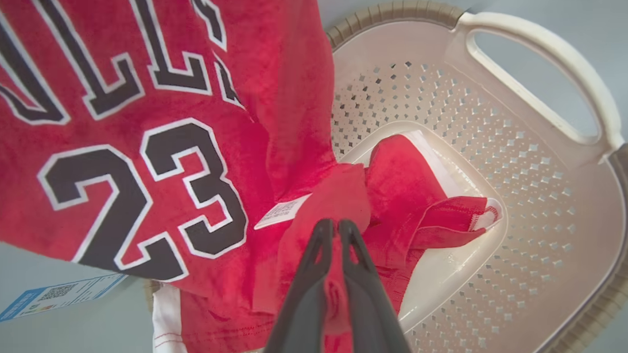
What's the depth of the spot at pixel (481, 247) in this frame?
0.222 metres.
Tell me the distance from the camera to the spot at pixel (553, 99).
0.244 metres.
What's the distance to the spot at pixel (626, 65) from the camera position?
0.246 metres.
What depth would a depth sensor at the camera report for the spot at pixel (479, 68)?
0.166 metres.
